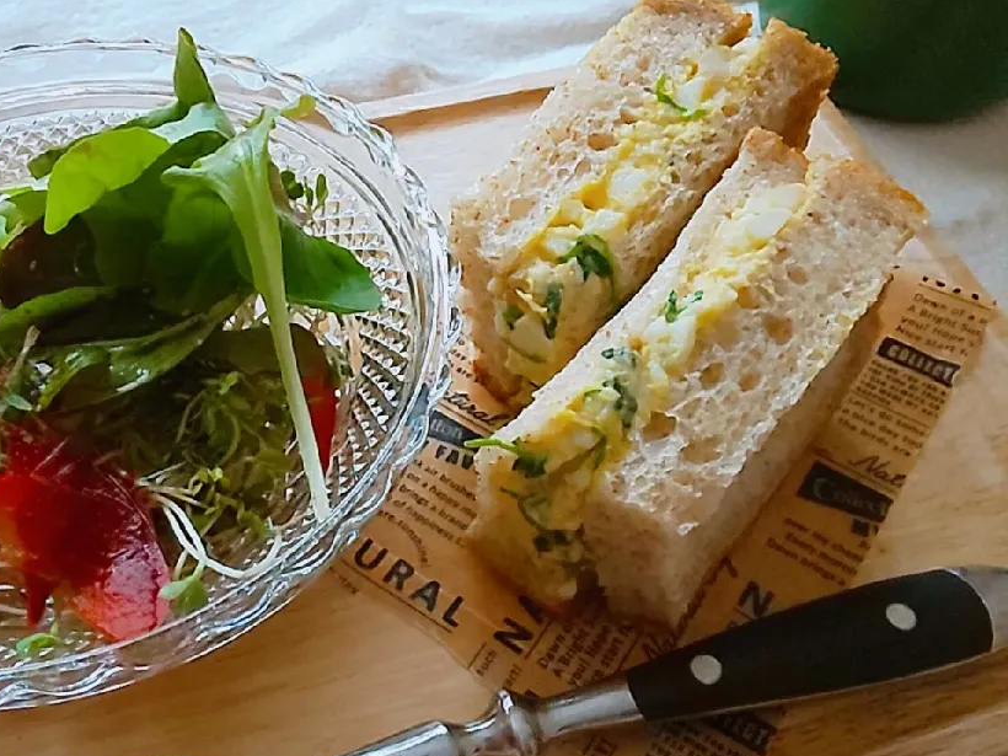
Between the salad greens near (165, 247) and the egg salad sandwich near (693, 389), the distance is 10.6 centimetres.
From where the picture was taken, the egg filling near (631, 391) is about 38.0 centimetres away.
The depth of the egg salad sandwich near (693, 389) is 38.3 centimetres.
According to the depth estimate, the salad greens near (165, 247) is 37.4 centimetres from the camera.
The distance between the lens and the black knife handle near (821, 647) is 36.6 centimetres.
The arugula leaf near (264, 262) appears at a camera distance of 36.4 centimetres.
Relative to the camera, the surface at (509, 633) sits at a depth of 38.6 centimetres.
